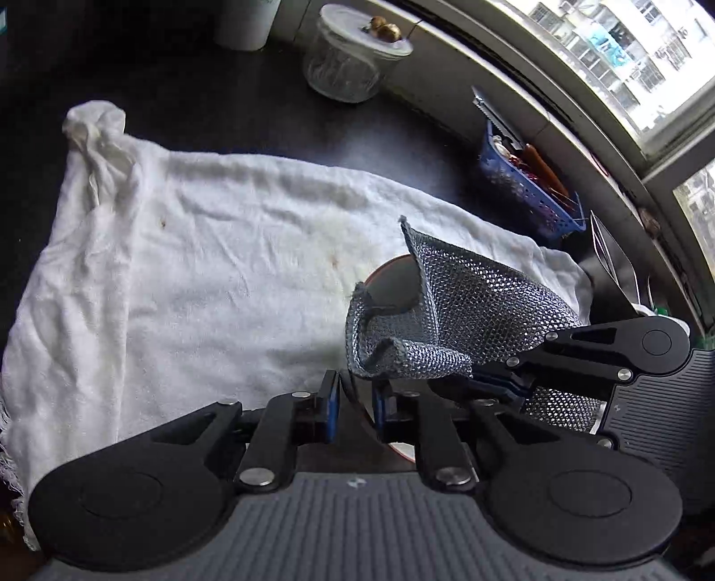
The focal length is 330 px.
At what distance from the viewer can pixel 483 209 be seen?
33.2 cm

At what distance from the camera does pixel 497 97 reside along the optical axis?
12.70 inches

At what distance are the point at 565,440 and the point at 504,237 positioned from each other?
0.284m

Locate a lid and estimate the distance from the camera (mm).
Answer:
(346,21), 243 mm

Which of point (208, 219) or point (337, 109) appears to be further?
point (337, 109)

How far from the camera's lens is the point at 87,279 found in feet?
0.464

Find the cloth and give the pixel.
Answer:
(447, 309)

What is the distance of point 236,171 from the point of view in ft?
0.708

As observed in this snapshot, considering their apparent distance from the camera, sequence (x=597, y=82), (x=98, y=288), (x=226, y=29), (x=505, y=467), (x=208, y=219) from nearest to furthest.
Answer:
(x=505, y=467)
(x=98, y=288)
(x=208, y=219)
(x=226, y=29)
(x=597, y=82)

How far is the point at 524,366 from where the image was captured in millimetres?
157

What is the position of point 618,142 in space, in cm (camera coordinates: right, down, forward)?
(41.0, -24.1, 35.6)

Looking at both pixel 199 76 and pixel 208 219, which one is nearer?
pixel 208 219

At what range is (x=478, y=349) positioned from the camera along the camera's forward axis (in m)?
0.160

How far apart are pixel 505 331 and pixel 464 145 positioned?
30.0 centimetres

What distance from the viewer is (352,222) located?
0.804 feet

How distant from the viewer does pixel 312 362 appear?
192 mm

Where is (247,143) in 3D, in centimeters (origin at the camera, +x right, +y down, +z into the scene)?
(-8.7, -12.3, 23.9)

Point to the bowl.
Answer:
[393, 286]

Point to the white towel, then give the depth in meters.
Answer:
(201, 277), 0.183 meters

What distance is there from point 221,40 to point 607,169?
55.0cm

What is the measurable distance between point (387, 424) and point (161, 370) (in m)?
0.126

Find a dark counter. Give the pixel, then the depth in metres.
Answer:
(223, 98), 0.249 metres
